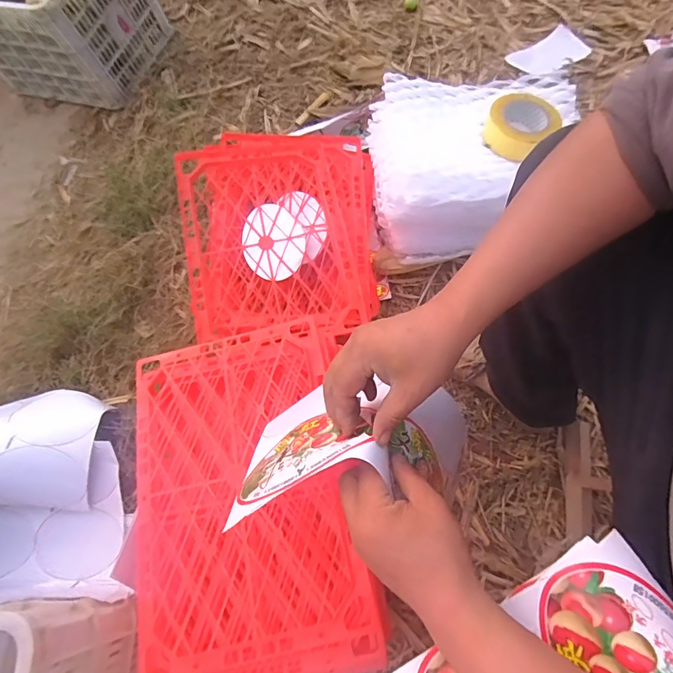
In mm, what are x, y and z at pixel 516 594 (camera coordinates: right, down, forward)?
(148, 212, 352)

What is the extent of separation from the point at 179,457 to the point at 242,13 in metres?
1.204

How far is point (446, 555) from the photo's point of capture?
318mm

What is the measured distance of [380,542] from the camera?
32.7cm

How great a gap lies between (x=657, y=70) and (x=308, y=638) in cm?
63.1

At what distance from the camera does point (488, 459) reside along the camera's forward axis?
0.762 m

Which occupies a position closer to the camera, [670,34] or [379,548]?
[379,548]

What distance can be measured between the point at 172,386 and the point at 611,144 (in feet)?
1.931

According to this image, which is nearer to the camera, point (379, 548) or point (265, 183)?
point (379, 548)

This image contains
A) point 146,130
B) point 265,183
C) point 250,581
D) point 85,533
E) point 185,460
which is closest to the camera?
point 250,581

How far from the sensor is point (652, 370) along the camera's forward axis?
1.233 feet

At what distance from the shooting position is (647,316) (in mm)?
384

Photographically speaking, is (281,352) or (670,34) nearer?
(281,352)

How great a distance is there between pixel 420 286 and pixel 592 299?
48.1cm

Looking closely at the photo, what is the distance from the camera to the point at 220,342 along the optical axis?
66.7cm

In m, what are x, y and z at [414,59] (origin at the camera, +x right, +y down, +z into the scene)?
(0.203, -0.719, 1.114)

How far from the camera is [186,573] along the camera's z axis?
0.541 meters

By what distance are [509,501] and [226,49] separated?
125.9 centimetres

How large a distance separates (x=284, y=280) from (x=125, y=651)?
23.75 inches

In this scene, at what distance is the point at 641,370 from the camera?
379mm

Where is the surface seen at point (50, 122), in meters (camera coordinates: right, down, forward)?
(-0.767, -0.573, 1.150)

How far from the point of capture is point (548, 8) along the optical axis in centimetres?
112.7

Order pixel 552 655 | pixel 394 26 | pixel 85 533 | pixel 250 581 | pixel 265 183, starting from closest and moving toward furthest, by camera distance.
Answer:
pixel 552 655 → pixel 250 581 → pixel 85 533 → pixel 265 183 → pixel 394 26
